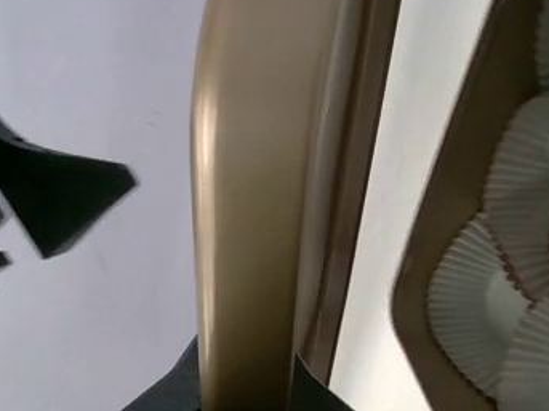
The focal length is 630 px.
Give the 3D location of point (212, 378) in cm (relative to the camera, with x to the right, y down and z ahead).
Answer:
(-0.8, 2.2, 7.9)

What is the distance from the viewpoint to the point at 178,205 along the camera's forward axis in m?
0.71

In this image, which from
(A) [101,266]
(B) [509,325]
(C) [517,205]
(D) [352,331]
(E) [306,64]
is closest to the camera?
(E) [306,64]

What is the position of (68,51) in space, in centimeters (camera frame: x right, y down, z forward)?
(-20.0, -14.8, 61.2)

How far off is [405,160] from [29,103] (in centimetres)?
38.9

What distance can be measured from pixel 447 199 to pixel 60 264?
54.6 centimetres

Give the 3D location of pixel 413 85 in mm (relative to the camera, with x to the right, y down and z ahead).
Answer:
(96, -82, 444)

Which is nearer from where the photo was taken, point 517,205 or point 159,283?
point 517,205

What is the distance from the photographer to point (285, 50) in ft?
0.22

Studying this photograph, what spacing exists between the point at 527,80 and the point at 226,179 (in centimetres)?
22.9

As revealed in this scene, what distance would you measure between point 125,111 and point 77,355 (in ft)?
1.11

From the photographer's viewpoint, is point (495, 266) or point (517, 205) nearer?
point (517, 205)

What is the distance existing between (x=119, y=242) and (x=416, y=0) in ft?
1.41

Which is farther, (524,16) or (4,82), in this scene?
(4,82)

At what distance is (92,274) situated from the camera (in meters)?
0.73

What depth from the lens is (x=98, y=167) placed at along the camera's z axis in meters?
0.32

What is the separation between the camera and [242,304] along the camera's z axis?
7.4cm

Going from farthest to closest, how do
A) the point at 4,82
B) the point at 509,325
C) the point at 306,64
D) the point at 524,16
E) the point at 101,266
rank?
the point at 101,266 → the point at 4,82 → the point at 509,325 → the point at 524,16 → the point at 306,64

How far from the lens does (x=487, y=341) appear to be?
29.5 cm

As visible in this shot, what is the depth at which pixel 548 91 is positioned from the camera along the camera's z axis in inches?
10.24

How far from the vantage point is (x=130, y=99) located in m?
0.65

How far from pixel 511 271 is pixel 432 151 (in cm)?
15.7

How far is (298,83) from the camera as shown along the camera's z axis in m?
0.07
